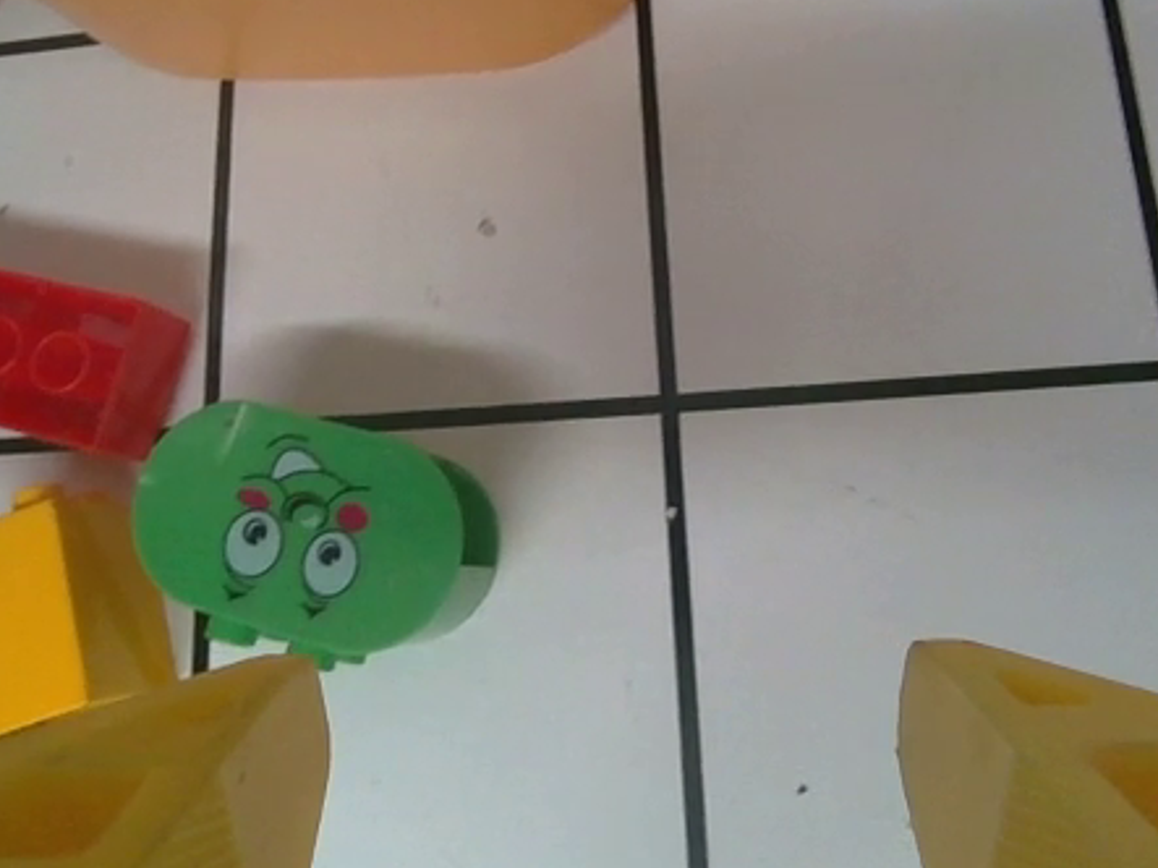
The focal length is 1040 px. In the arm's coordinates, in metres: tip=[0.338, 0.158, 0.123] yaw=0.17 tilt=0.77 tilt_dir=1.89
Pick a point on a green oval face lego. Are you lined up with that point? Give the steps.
Green oval face lego: pixel (314, 534)
Where the gripper would land if it went straight down: (689, 671)
Offset right in the image: about -0.063 m
Offset up in the image: about 0.025 m
Image right, in the arm's axes = (cos(yaw), sin(yaw)) = (cos(0.17), sin(0.17)) = (0.986, 0.169)
Image up, in the arm's axes = (-sin(yaw), cos(yaw)) = (-0.169, 0.986)
Move = offset right * image right + offset up * image up = -0.063 * (0.986, 0.169) + 0.025 * (-0.169, 0.986) = (-0.066, 0.014) m
Target = tip + move = (0.338, 0.158) + (-0.066, 0.014) = (0.272, 0.172) m
Distance to move = sqrt((-0.066)^2 + 0.014^2) = 0.067 m
Lined up (within 0.02 m)? 0.067 >= 0.02, so no
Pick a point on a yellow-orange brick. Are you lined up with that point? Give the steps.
Yellow-orange brick: pixel (37, 607)
Where the gripper would land if it went straight down: (689, 671)
Offset right in the image: about -0.116 m
Offset up in the image: about 0.013 m
Image right, in the arm's axes = (cos(yaw), sin(yaw)) = (cos(0.17), sin(0.17)) = (0.986, 0.169)
Image up, in the arm's axes = (-sin(yaw), cos(yaw)) = (-0.169, 0.986)
Move = offset right * image right + offset up * image up = -0.116 * (0.986, 0.169) + 0.013 * (-0.169, 0.986) = (-0.117, -0.007) m
Target = tip + move = (0.338, 0.158) + (-0.117, -0.007) = (0.221, 0.151) m
Distance to move = sqrt((-0.117)^2 + (-0.007)^2) = 0.117 m
Lined up (within 0.02 m)? 0.117 >= 0.02, so no
